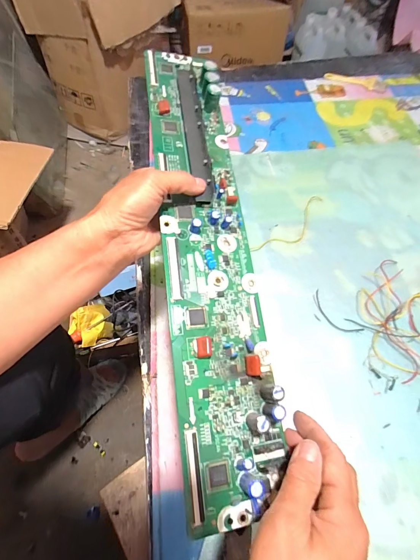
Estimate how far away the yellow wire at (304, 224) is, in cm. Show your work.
Endpoints: (252, 252), (319, 196)
Physical size ≈ 16.7 cm
Apparent size = √((319 − 252)² + (252 − 196)²) = 87 px
Focal length ≈ 300 px
Depth = focal length × physical size / apparent size = 300 × 16.7 / 87 = 57.6 cm
